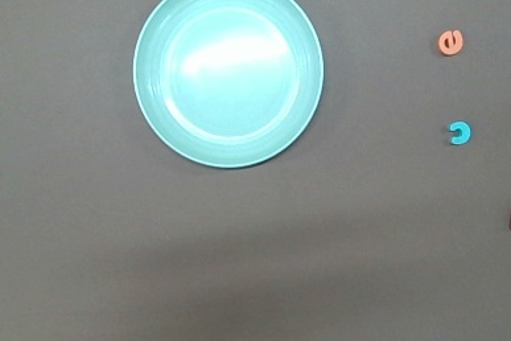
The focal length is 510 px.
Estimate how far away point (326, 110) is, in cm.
55.8
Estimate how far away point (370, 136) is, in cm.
56.0
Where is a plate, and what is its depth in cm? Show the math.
Position in the image: (229, 66)
Opposite edges: (134, 70), (322, 70)
Apparent span = 322 - 134 = 188 px
True span ≈ 19.7 cm
Depth = focal length · true span / apparent span = 510 · 19.7 / 188 = 53.4 cm
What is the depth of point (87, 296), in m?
0.587
